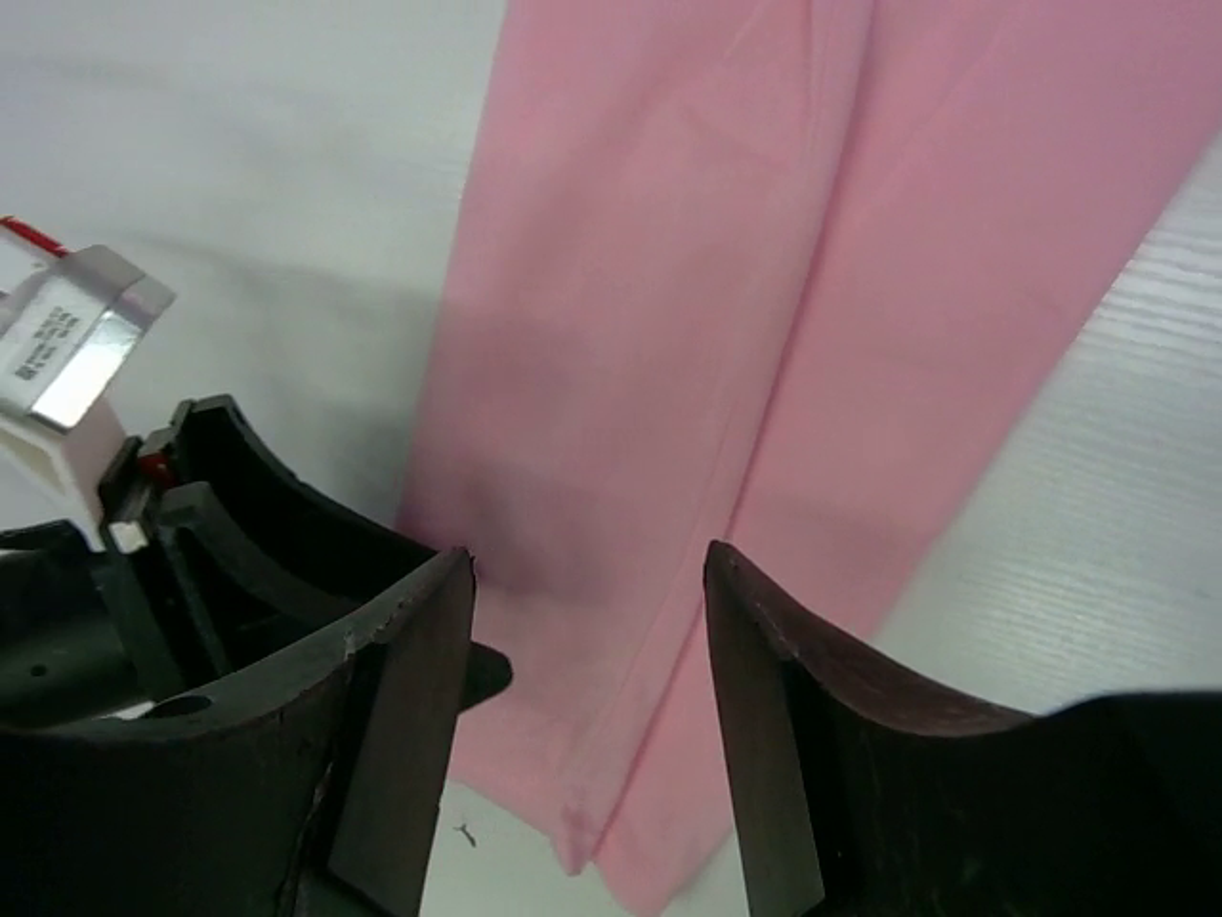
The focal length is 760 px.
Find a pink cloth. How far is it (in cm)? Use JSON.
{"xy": [638, 285], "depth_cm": 26.2}
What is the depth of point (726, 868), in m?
0.303
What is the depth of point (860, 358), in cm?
23.9
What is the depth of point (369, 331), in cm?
31.3
